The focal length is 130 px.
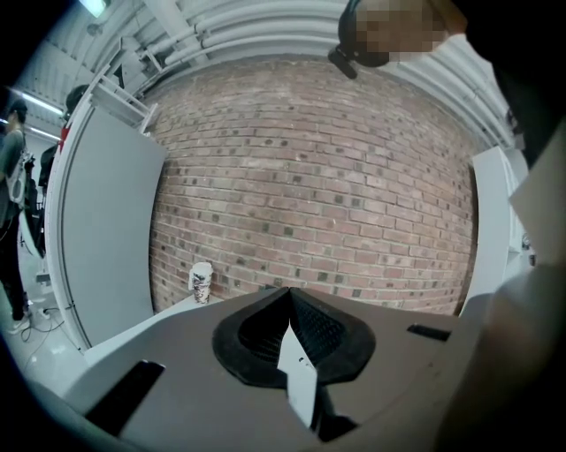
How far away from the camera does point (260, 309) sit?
0.214 feet

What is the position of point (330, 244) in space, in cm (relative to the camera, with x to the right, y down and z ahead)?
(18.6, 8.9, 54.5)

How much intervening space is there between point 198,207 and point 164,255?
1.266 ft

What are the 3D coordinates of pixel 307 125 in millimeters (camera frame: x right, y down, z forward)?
(104, -486, 567)

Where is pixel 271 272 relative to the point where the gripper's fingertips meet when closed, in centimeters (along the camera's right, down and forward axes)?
(-7.4, 15.9, 45.3)

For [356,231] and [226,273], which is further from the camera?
[226,273]

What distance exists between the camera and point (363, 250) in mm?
530

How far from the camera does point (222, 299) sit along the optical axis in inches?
22.59

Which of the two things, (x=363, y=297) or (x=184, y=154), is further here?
(x=184, y=154)

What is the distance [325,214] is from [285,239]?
0.658 ft

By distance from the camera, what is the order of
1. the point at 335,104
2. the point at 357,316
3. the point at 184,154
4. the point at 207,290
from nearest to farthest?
the point at 357,316, the point at 207,290, the point at 335,104, the point at 184,154

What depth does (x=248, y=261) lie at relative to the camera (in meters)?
0.574

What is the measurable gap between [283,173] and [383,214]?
0.489 m

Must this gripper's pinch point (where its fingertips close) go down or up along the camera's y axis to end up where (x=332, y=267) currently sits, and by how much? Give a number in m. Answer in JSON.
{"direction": "down", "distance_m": 0.136}

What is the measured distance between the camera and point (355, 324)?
0.161 ft

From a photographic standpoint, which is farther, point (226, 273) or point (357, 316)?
point (226, 273)

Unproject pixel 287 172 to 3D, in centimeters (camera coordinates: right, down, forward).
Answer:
(0.7, -22.9, 56.9)

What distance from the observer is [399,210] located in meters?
0.518

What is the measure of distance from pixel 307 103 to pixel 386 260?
89.1 centimetres

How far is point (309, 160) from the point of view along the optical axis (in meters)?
0.562

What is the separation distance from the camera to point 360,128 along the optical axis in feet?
1.784

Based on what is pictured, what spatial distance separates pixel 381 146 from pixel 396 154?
9.4cm

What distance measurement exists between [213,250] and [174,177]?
510 mm

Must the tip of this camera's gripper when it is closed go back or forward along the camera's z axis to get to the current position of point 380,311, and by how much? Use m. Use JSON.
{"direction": "back", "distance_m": 0.052}

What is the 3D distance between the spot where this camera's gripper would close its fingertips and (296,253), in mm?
454

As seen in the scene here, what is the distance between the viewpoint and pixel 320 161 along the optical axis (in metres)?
0.558

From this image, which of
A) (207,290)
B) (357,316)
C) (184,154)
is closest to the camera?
(357,316)
